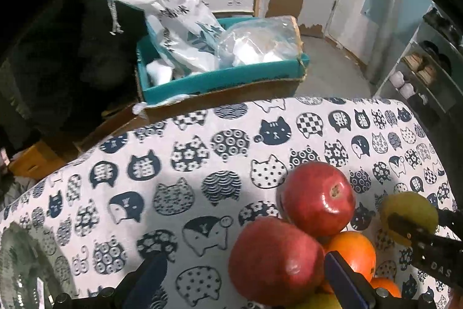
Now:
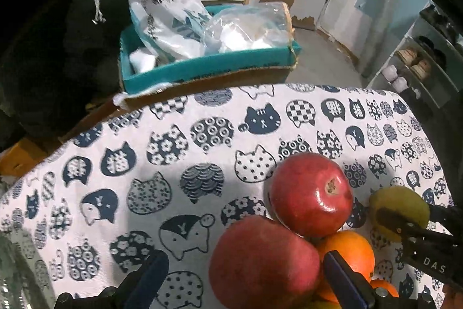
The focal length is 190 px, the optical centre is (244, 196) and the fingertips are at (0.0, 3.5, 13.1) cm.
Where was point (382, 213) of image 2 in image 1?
[392, 218]
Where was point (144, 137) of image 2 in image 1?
[168, 146]
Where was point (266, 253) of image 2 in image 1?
[277, 251]
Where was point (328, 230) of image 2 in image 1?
[332, 231]
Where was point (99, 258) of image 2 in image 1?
[126, 254]
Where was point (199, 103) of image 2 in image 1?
[218, 116]
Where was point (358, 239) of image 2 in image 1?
[360, 239]
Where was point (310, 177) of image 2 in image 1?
[317, 183]
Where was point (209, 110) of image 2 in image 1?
[227, 123]
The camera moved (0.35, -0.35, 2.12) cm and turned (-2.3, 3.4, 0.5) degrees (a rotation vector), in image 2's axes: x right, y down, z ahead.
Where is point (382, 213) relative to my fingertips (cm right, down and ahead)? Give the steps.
Same point in image 1: (392, 218)
Lens distortion: too large to triangulate
Depth ≈ 15.3 cm
Right of the camera ≈ 14.0 cm
Down from the camera ≈ 1.6 cm
Offset = (right, down, depth) − fingertips = (14.0, 1.6, 15.3) − (0.0, 3.5, 13.1) = (14.0, -1.9, 2.2) cm
Would closing now pinch that exact spot? no
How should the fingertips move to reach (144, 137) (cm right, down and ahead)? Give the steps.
Same point in image 1: (168, 146)
Lens distortion: too large to triangulate
Depth ≈ 15.8 cm
Right of the camera ≈ -9.6 cm
Down from the camera ≈ -5.7 cm
Offset = (right, down, depth) − fingertips = (-9.6, -5.7, 15.8) − (0.0, 3.5, 13.1) = (-9.6, -9.2, 2.7) cm
Would closing now pinch that exact spot? no
